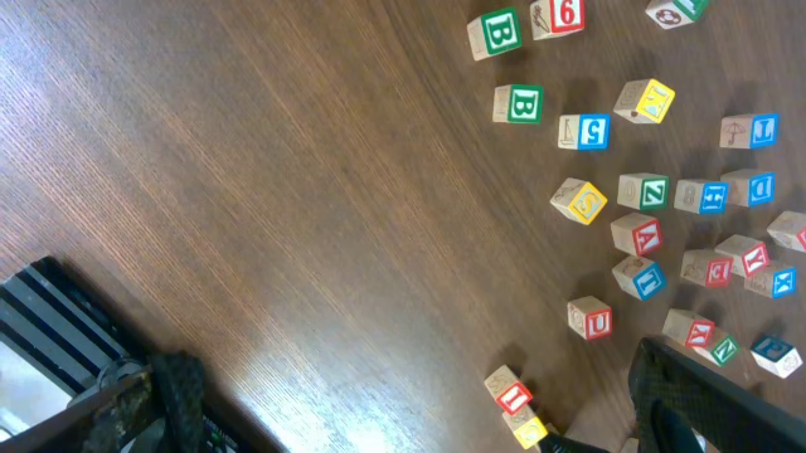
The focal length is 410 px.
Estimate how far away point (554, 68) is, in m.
0.368
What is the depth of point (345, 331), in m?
0.387
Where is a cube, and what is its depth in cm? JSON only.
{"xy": [748, 132], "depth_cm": 39.4}
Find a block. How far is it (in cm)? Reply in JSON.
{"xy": [577, 200], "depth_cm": 37.1}
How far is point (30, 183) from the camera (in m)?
0.306
